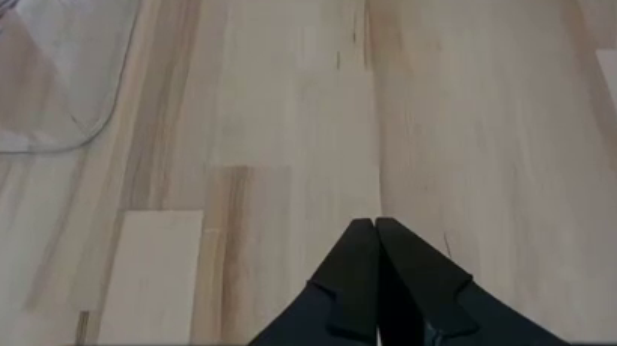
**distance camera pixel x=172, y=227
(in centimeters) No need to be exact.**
25 cm.

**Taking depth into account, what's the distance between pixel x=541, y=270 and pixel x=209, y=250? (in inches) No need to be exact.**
6 in.

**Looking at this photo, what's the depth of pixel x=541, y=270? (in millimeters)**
234 mm.

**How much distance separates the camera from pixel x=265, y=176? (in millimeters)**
264 mm.

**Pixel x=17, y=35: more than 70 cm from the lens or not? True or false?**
False.

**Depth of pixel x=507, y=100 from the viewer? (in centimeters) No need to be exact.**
28 cm.

